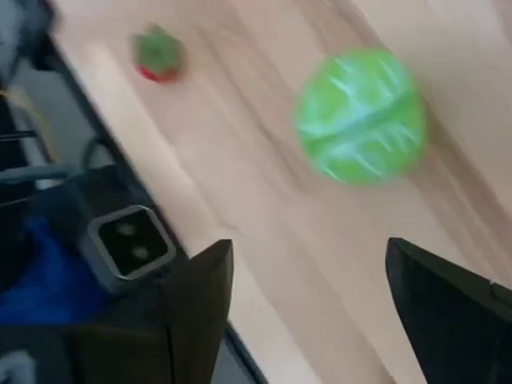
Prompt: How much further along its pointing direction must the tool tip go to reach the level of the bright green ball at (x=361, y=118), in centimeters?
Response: 2.6 centimeters or so.

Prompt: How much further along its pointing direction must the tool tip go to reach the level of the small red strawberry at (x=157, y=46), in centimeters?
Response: 11.7 centimeters or so.

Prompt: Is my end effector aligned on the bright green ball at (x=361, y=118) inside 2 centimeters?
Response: nope

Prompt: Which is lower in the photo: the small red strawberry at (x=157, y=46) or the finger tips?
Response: In the photo, the finger tips appear lower than the small red strawberry at (x=157, y=46).

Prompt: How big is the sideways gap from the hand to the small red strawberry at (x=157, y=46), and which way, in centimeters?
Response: It comes to 7.8 centimeters left.

